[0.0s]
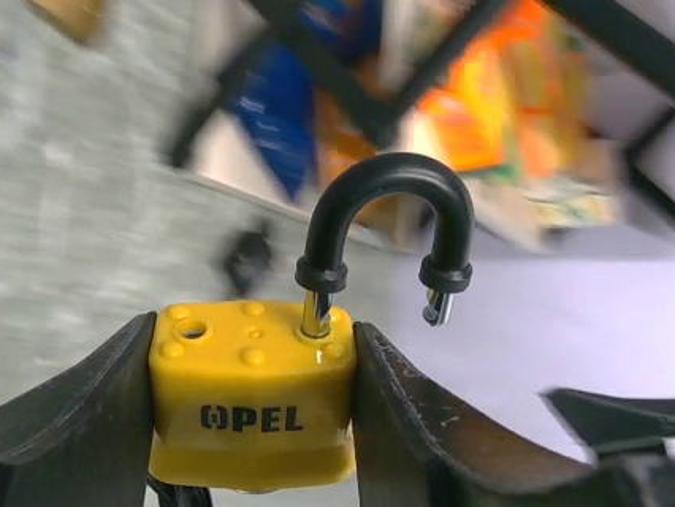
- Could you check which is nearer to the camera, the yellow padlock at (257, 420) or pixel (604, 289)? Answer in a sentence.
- Pretty sure it's the yellow padlock at (257, 420).
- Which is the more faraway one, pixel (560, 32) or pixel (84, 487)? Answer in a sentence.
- That would be pixel (560, 32).
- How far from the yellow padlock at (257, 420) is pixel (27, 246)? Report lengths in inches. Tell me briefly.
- Around 15.3 inches, point to point.
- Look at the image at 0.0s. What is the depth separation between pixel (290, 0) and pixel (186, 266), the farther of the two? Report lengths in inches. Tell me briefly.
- 3.1 inches.
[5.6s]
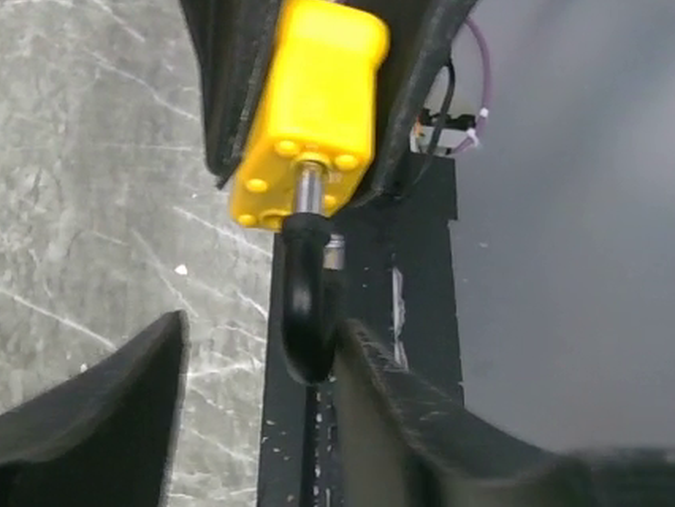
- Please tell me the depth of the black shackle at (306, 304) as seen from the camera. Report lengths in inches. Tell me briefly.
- Estimated at 4.4 inches.
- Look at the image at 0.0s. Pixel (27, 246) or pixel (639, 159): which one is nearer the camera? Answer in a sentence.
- It's pixel (27, 246).
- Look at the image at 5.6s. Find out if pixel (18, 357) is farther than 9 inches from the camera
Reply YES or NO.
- YES.
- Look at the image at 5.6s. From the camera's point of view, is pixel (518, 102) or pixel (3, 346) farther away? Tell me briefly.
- Pixel (518, 102).
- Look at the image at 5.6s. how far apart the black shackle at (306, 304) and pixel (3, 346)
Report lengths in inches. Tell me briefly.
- Close to 16.0 inches.
